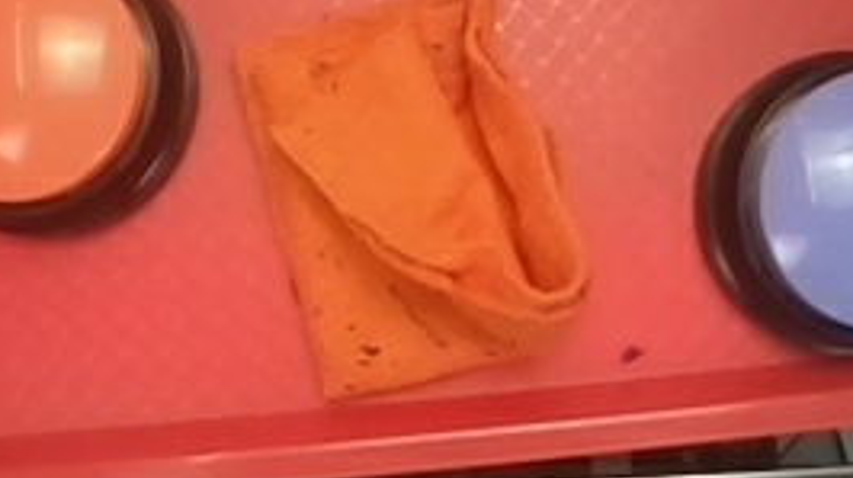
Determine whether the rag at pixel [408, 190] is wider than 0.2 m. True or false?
False.
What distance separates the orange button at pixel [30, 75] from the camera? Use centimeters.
It's roughly 27.6 cm from the lens.
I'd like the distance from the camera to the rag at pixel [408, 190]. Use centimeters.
Approximately 28.1 cm.
